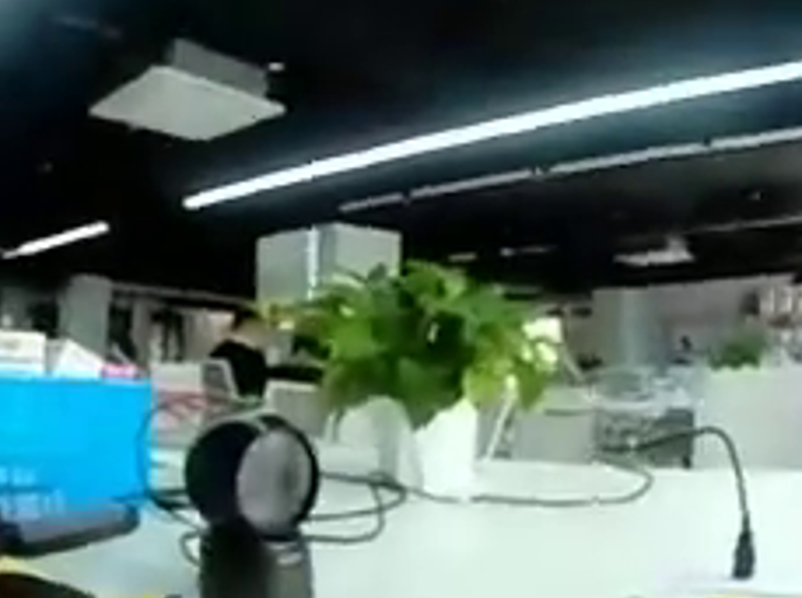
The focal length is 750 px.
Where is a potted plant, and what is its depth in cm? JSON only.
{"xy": [429, 344], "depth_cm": 94.4}
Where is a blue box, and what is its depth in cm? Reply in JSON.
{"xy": [29, 442], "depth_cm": 63.0}
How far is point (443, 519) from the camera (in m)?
0.77
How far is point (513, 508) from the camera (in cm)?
83.2
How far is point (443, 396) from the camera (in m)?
0.93
